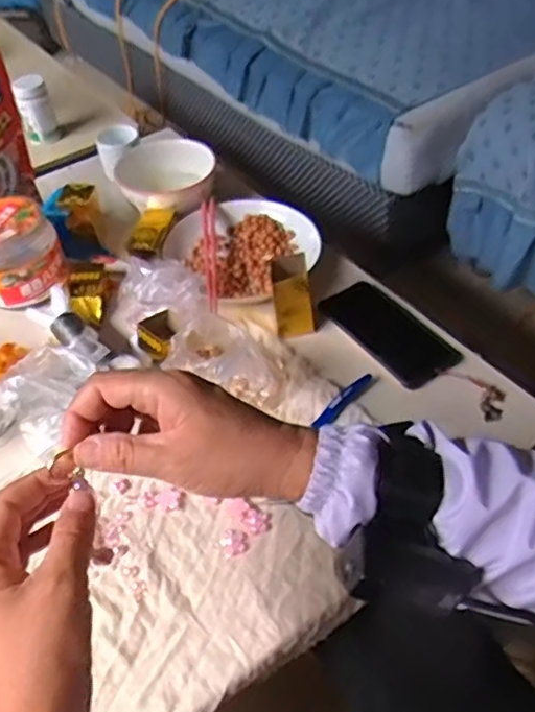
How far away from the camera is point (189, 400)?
354 mm

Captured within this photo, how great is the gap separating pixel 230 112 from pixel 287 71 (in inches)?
10.06

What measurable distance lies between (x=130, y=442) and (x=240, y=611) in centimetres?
24.3

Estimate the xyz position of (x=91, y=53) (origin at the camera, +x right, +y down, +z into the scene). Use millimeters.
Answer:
(-563, -966, 2027)

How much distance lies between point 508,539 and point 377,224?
3.694ft

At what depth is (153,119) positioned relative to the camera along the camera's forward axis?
79.33 inches

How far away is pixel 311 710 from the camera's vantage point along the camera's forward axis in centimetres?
90.1

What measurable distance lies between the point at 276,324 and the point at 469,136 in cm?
76.2

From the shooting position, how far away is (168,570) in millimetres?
556

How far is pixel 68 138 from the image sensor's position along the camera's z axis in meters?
0.992

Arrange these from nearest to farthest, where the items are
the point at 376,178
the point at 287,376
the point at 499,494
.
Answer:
the point at 499,494 < the point at 287,376 < the point at 376,178

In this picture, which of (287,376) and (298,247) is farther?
(298,247)

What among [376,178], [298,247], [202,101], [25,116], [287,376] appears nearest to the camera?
[287,376]

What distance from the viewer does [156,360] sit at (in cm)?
69.8

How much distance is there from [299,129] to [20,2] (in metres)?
1.679

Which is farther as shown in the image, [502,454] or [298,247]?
[298,247]

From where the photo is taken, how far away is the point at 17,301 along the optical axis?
76.4 centimetres

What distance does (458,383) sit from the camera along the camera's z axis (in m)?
0.689

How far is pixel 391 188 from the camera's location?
1.278m

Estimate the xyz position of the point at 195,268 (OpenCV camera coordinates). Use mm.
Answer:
(-90, -109, 800)

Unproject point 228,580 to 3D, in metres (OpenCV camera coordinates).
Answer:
(-0.034, 0.193, 0.546)

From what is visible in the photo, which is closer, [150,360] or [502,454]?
[502,454]

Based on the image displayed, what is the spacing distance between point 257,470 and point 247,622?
23.3 cm
